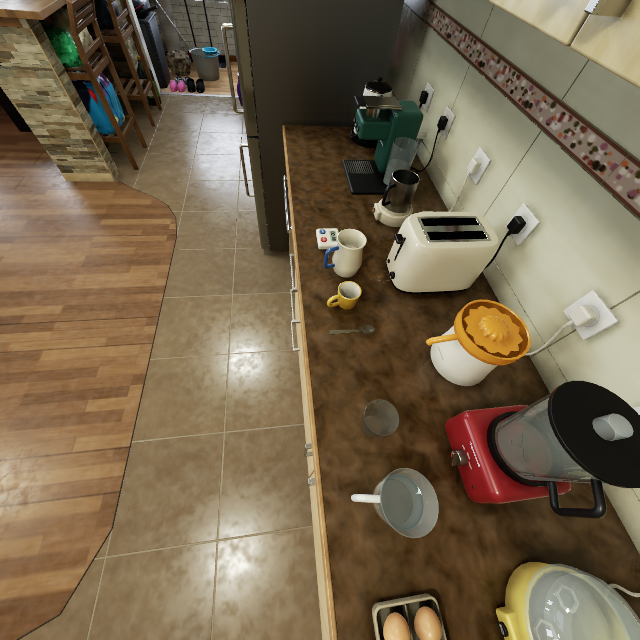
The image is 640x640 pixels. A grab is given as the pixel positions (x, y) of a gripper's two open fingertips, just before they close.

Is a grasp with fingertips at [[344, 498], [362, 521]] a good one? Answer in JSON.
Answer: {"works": false, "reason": "slips"}

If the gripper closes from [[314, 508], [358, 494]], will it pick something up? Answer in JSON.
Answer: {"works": false, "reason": "finger_hits_object"}

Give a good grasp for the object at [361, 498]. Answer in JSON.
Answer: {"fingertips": [[364, 488], [366, 509]]}

